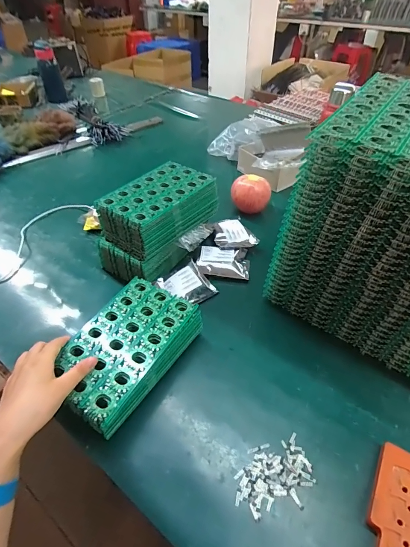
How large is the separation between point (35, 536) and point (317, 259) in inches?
33.16

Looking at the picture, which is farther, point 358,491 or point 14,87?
point 14,87

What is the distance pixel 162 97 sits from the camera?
1.37 metres

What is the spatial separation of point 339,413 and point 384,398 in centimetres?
7.2

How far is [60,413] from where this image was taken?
0.39m

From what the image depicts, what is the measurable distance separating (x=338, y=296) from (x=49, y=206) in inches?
28.02

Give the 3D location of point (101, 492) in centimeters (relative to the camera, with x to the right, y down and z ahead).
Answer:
(-25.3, 53.5, 78.0)

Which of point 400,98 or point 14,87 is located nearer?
point 400,98

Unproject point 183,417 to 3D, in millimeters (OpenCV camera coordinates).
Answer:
(-29, 190, 421)

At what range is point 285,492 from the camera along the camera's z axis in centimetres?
36.6

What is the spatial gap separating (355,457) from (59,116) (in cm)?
126.0

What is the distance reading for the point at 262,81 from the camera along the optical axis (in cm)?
219.7

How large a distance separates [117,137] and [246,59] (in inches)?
71.27

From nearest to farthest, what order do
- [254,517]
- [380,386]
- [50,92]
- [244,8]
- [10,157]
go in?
[254,517] < [380,386] < [10,157] < [50,92] < [244,8]

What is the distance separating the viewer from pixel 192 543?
0.33 metres

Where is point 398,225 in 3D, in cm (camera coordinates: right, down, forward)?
(21.1, -5.2, 34.7)

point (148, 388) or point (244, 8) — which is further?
point (244, 8)

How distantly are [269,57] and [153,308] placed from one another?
2.65 metres

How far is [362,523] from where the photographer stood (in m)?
0.35

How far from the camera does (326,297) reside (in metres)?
0.48

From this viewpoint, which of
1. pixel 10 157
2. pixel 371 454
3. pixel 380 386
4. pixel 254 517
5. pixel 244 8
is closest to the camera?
pixel 254 517

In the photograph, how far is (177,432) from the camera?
40.8 cm

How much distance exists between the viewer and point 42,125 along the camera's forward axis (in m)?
1.02
